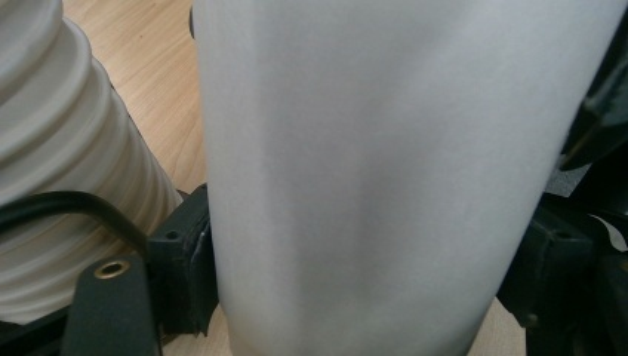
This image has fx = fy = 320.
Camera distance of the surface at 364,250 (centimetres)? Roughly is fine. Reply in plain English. The surface at 364,250 is at a depth of 6 cm.
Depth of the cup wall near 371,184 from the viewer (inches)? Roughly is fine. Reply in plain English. The cup wall near 371,184 is at a depth of 2 in.
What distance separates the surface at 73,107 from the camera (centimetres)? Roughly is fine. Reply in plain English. Looking through the camera, the surface at 73,107 is about 9 cm away.
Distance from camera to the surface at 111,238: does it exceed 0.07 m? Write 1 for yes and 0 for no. 1
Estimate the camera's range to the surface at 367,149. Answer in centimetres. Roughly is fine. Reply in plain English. From the viewpoint of this photo, the surface at 367,149 is 5 cm away.
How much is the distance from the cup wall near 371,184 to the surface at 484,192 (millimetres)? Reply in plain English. A string stretched from the cup wall near 371,184 to the surface at 484,192 would measure 19 mm.
